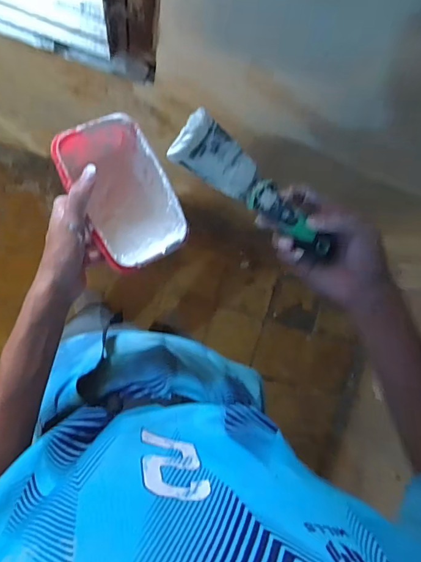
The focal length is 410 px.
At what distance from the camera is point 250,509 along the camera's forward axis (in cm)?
29.0

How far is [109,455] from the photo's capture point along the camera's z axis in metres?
0.33

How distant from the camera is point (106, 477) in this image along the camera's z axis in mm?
300

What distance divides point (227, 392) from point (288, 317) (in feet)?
3.91

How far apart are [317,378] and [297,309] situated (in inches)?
12.20

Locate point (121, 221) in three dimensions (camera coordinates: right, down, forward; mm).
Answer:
(-111, -74, 505)

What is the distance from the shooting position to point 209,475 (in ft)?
1.09

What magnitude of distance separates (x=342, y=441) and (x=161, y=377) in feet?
4.57

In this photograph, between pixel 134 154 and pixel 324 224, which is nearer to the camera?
pixel 324 224

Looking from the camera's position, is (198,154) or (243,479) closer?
(243,479)

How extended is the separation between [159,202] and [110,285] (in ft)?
3.49

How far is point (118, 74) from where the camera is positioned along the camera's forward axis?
67.7 cm

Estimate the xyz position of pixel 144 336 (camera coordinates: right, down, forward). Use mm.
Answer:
(-104, 88, 640)

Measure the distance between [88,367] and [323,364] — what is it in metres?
1.34

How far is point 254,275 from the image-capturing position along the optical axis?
5.255 feet

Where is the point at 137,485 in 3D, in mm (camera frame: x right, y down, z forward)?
(-54, 151, 299)

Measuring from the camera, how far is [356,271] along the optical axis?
42.3 cm

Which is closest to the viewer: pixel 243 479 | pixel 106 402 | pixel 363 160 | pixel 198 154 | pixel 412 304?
pixel 243 479

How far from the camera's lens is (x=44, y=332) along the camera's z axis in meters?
0.42

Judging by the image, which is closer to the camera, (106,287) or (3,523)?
(3,523)

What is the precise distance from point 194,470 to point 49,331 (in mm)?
206

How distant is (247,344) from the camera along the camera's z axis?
1.64 m

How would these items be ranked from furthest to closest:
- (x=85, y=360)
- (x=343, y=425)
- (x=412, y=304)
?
1. (x=343, y=425)
2. (x=412, y=304)
3. (x=85, y=360)
